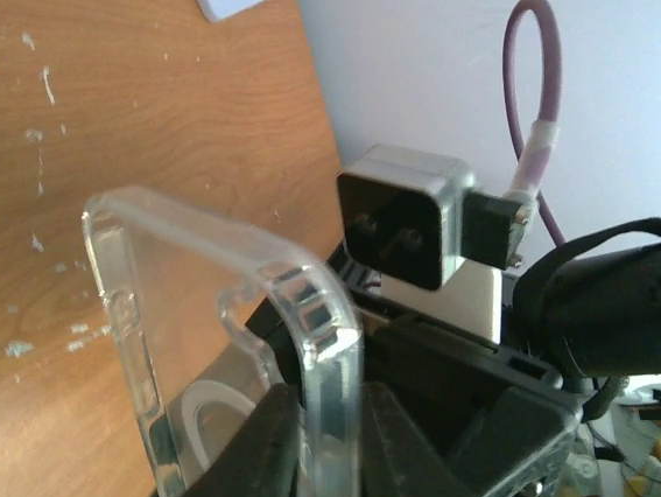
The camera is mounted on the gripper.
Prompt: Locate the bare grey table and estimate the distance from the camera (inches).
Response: No bare grey table visible.

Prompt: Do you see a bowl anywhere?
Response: Nope.

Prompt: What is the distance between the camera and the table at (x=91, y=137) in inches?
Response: 10.8

